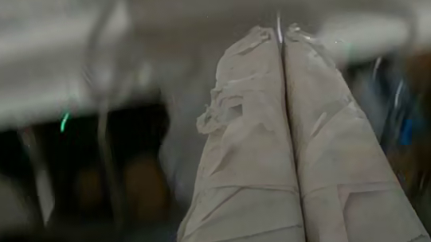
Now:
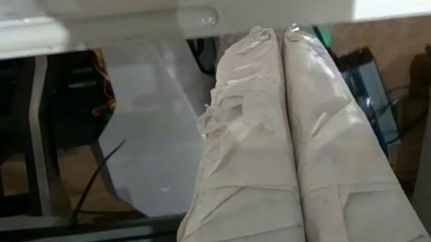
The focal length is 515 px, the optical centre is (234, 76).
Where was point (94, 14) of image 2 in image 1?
[178, 67]
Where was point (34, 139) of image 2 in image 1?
[103, 157]
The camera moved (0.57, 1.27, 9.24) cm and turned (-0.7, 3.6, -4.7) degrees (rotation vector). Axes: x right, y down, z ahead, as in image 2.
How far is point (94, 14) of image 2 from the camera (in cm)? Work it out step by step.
In image 1: (178, 67)
Lens distortion: small
Without the rotation = (178, 67) rotated by (0.7, -3.6, 4.7) degrees = (146, 55)
Parallax in x = 146 − 94 = 52 px
Pixels from centre = 146 − 234 = -88 px
Depth = (focal length × move right − pixels from centre × move ahead) ÷ parallax = (515 × 0.57 − (-88) × 9.24) ÷ 52 = (293.55 − (-813.12)) ÷ 52 = 1106.67 ÷ 52 = 21.3 cm
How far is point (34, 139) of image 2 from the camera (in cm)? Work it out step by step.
In image 1: (103, 157)
Lens distortion: small
Without the rotation = (103, 157) rotated by (0.7, -3.6, 4.7) degrees = (62, 139)
Parallax in x = 62 − 34 = 28 px
Pixels from centre = 62 − 234 = -172 px
Depth = (focal length × move right − pixels from centre × move ahead) ÷ parallax = (515 × 0.57 − (-172) × 9.24) ÷ 28 = (293.55 − (-1589.28)) ÷ 28 = 1882.83 ÷ 28 = 67.2 cm
